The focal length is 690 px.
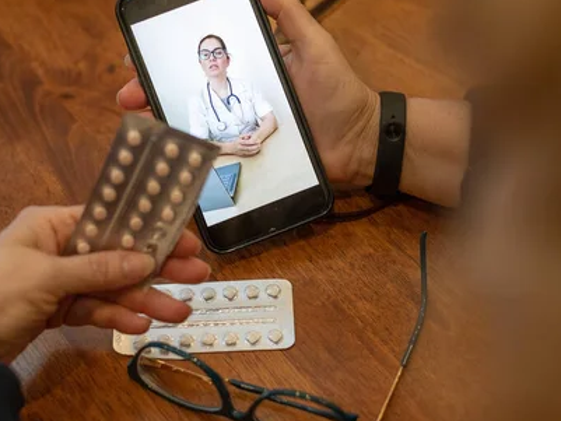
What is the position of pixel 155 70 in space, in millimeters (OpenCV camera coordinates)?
(-88, -99, 486)

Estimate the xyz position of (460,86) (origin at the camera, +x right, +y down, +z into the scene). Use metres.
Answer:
(0.11, -0.08, 0.42)

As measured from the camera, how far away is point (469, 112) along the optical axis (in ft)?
1.32

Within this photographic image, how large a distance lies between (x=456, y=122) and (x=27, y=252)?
31 centimetres

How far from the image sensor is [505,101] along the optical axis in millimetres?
261

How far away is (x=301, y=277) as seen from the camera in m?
0.47

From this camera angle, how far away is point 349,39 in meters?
0.58

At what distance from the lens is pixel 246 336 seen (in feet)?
1.46

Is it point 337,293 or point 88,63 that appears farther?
point 88,63

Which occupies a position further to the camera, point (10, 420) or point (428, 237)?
point (428, 237)

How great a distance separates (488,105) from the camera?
282mm

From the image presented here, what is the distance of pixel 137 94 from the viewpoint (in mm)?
508

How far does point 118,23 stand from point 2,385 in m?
0.29

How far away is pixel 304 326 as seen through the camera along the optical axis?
45 centimetres

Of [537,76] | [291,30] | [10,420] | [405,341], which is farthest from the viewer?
[291,30]

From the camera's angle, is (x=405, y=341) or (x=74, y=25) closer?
(x=405, y=341)

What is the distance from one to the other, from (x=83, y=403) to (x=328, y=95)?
0.27m

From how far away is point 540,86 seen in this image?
0.79ft

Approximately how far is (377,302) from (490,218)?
0.52 ft

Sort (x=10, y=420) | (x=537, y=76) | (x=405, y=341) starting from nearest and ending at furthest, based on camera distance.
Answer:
(x=537, y=76) → (x=10, y=420) → (x=405, y=341)

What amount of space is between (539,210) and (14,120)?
415 millimetres

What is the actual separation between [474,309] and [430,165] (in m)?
0.12

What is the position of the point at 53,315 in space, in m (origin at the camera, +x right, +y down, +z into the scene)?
(-0.14, 0.06, 0.42)
